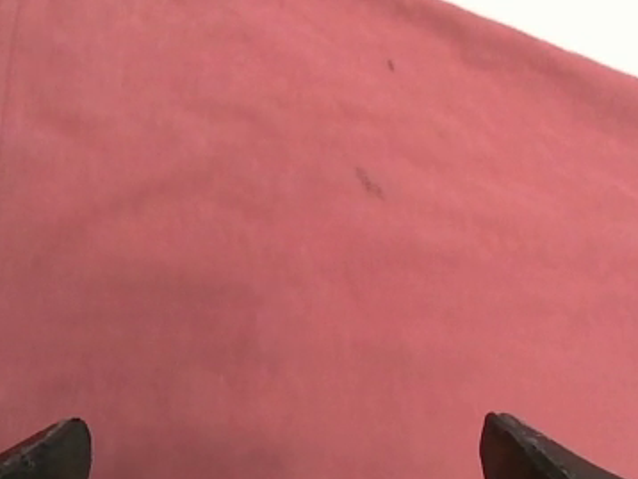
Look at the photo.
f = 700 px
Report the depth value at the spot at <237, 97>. 25.4 cm
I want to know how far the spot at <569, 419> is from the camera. 28.0 cm
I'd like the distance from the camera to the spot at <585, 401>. 28.6 cm
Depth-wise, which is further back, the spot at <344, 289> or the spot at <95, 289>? the spot at <344, 289>
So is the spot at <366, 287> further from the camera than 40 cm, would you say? no
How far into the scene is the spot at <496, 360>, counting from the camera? 27.2 cm
